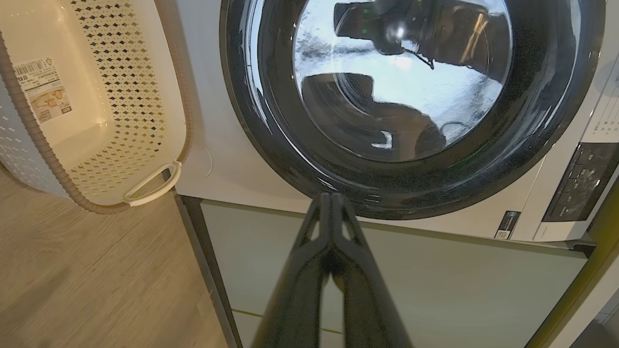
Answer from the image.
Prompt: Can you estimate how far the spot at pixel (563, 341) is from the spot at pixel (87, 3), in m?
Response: roughly 0.98m

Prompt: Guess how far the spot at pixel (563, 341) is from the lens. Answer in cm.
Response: Maybe 53cm.

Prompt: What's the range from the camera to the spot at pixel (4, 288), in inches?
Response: Close to 16in.

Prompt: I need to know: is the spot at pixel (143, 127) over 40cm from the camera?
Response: yes

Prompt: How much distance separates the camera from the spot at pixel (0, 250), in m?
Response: 0.39m or so.

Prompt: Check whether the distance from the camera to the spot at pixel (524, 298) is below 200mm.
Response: no

